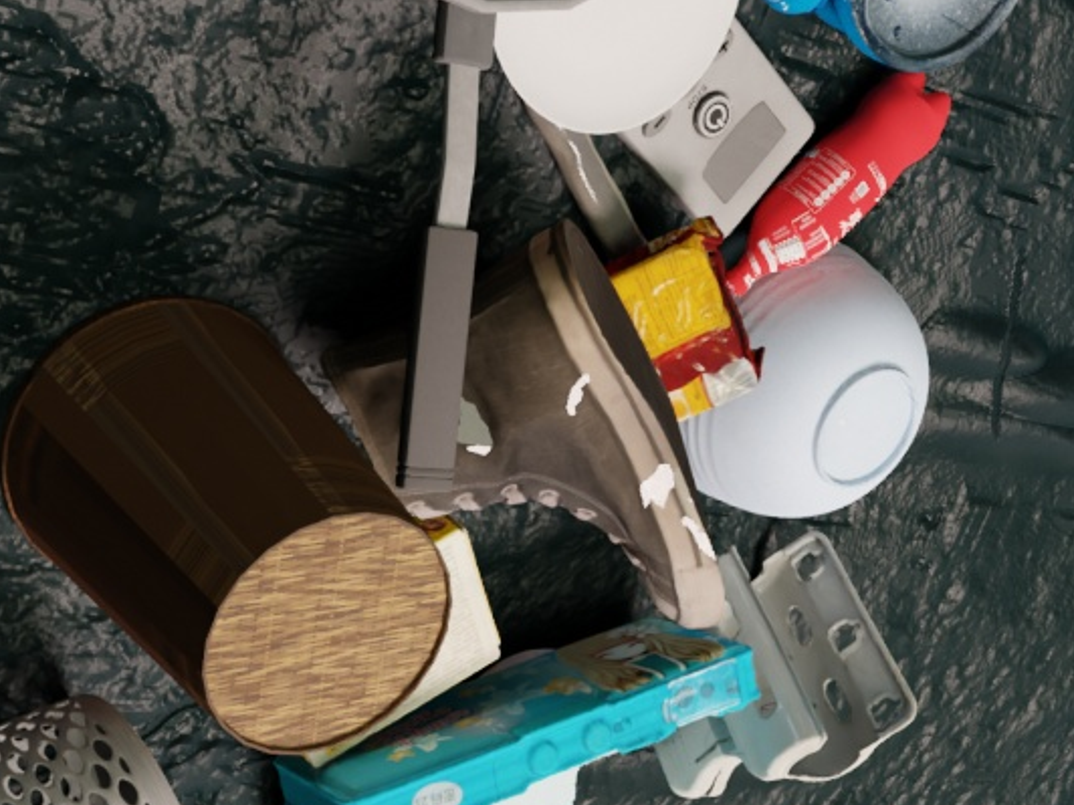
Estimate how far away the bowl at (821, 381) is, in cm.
94.7
